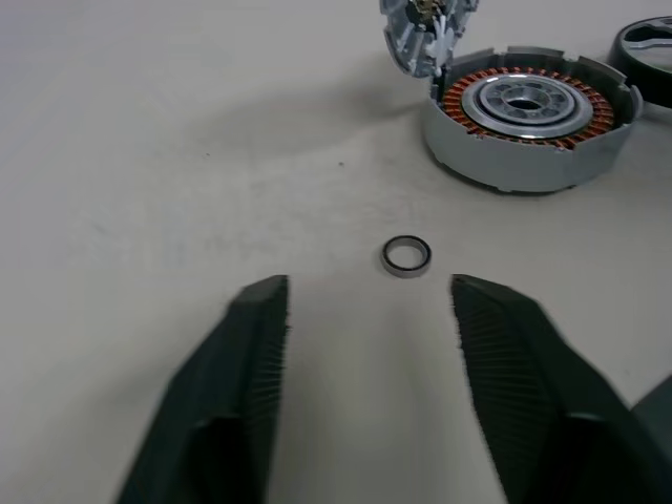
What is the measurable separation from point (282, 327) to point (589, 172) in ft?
0.511

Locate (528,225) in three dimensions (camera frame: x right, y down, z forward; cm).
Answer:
(8.5, -1.1, 17.7)

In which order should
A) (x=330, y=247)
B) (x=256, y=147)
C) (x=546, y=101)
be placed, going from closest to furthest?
(x=330, y=247), (x=546, y=101), (x=256, y=147)

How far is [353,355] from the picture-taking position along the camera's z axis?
0.137 metres

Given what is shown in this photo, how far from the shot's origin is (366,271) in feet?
0.548

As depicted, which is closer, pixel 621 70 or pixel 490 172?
pixel 490 172

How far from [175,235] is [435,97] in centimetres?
14.4

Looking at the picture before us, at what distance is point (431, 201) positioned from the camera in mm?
191

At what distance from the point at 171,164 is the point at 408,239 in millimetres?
135

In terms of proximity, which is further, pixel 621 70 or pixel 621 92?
pixel 621 70

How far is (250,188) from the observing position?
0.677ft

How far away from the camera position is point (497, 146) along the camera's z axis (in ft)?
0.569

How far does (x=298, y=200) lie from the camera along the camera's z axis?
0.198m

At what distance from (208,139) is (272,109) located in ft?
0.141

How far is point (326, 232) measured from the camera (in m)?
0.183

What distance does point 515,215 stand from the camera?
0.181m

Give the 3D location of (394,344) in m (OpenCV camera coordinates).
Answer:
(0.021, 0.031, 0.139)

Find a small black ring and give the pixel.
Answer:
[406,257]
